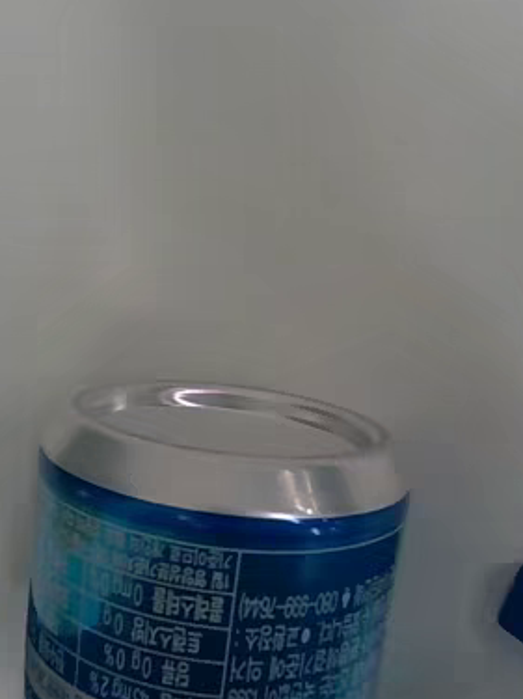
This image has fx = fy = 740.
the can at [211, 681] depth (from camera): 0.08 meters
the spot at [456, 43] depth (from camera): 0.12 meters
the spot at [252, 377] depth (from camera): 0.13 meters
the spot at [233, 489] depth (from camera): 0.08 meters
the spot at [69, 137] depth (from camera): 0.13 meters
the spot at [213, 360] depth (from camera): 0.13 meters
depth reading for the spot at [254, 123]: 0.13 meters
sensor-to-spot at [274, 235] distance: 0.13 meters
